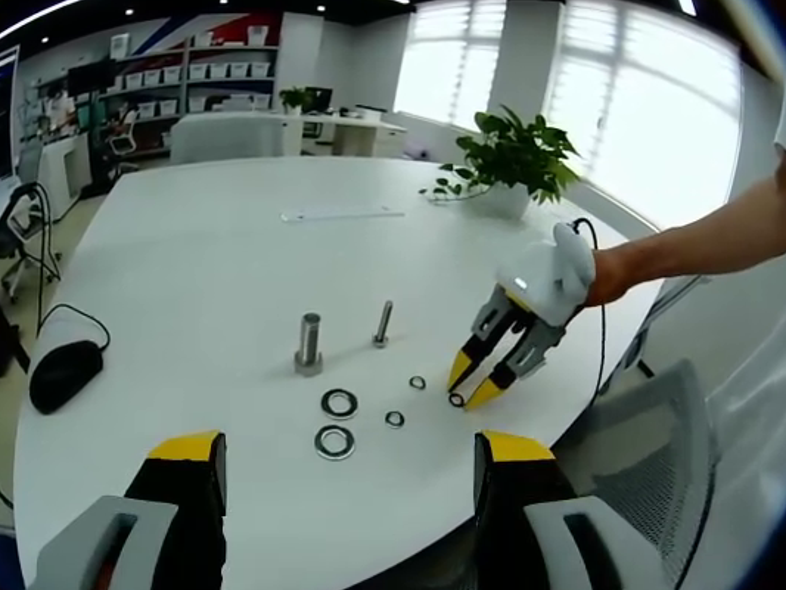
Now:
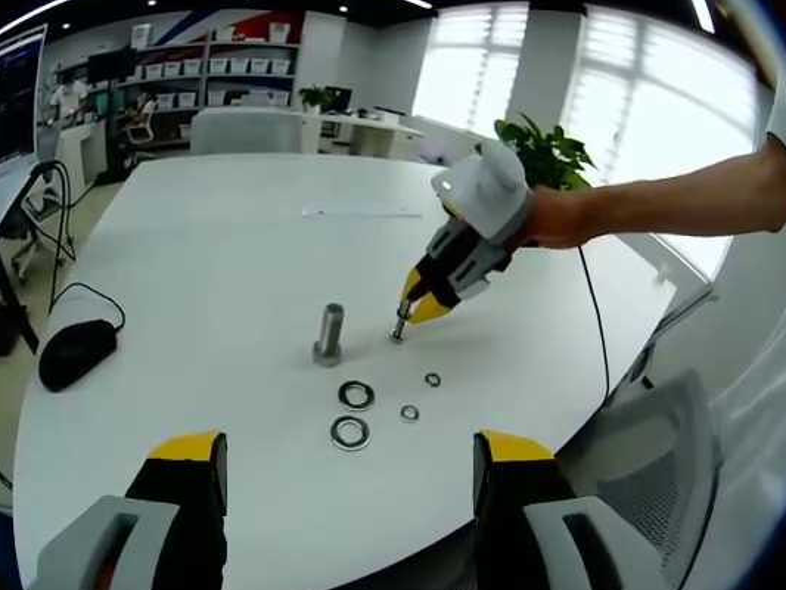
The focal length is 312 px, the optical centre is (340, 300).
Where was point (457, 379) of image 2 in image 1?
[443, 381]
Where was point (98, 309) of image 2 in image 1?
[83, 329]
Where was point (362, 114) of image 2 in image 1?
[343, 113]
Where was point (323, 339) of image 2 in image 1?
[303, 349]
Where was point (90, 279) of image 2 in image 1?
[75, 299]
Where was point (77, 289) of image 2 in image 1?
[62, 311]
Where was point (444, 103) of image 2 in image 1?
[425, 98]
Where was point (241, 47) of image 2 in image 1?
[220, 52]
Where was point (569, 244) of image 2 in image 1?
moved
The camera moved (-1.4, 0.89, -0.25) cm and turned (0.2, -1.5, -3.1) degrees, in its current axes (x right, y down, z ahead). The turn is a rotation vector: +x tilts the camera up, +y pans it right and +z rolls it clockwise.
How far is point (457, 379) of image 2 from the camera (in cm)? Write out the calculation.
Match in image 1: (443, 381)
Lens distortion: too large to triangulate
Depth ≈ 33.7 cm
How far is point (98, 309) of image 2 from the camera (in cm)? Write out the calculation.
Match in image 1: (83, 329)
Lens distortion: too large to triangulate
Depth ≈ 32.7 cm
